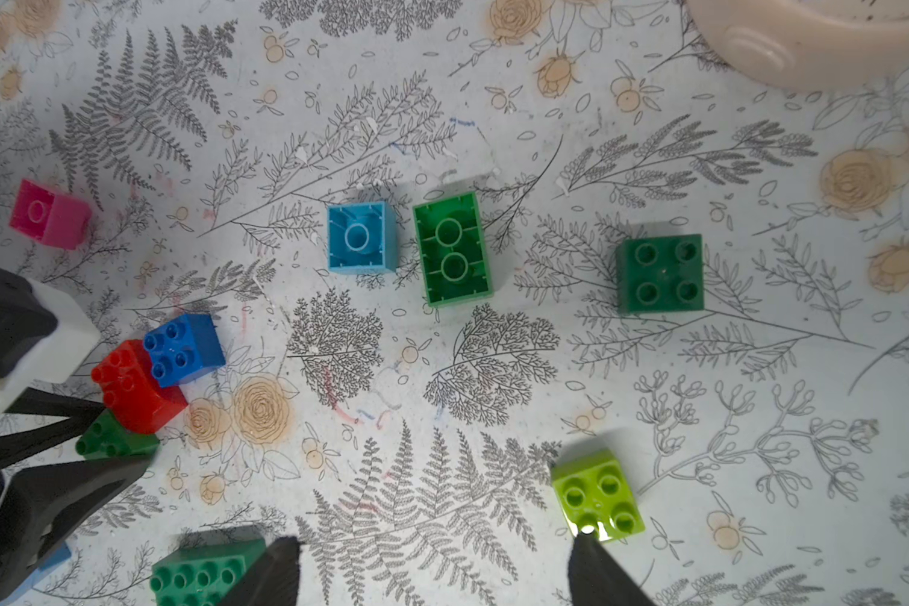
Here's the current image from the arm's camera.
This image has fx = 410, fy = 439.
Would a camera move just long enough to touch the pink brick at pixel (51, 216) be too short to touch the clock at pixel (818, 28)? no
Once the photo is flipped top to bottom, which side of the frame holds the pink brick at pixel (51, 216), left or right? left
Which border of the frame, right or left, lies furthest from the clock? left
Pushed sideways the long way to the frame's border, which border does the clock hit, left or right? left
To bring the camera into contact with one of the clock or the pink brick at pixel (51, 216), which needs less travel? the clock
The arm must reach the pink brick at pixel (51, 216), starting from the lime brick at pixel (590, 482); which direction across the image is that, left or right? left
